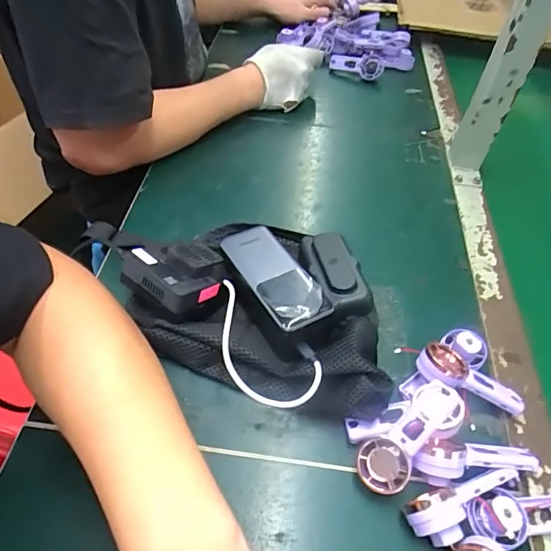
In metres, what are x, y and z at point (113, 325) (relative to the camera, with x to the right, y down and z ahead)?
(-0.115, 0.036, 0.305)

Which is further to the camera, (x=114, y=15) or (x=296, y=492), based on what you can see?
(x=114, y=15)

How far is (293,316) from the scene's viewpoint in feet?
1.186

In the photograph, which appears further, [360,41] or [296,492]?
[360,41]

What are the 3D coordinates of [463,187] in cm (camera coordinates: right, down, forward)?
(25.6, -12.0, 58.7)

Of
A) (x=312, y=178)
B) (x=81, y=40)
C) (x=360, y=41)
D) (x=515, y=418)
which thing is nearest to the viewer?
(x=515, y=418)

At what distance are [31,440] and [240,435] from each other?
0.169 meters

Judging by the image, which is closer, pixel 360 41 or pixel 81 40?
pixel 81 40

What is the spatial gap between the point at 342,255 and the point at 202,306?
0.146m

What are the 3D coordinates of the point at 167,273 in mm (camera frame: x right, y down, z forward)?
(-96, -1, 387)

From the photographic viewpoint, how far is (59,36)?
40.4 cm

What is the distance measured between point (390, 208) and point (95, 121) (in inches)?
13.86

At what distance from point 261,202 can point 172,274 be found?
0.185 meters

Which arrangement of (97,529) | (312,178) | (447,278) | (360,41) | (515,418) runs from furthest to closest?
1. (360,41)
2. (312,178)
3. (447,278)
4. (515,418)
5. (97,529)

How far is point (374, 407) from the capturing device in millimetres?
348

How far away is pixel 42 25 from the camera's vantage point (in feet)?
1.305

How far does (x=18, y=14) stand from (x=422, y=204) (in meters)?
0.481

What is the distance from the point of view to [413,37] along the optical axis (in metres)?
0.839

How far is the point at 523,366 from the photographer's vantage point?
41.5cm

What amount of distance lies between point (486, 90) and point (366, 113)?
0.180 meters

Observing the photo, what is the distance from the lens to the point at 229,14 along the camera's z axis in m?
0.880

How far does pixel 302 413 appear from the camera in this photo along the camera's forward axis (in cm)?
37.0

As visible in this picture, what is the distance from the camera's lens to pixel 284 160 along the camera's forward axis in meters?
0.582
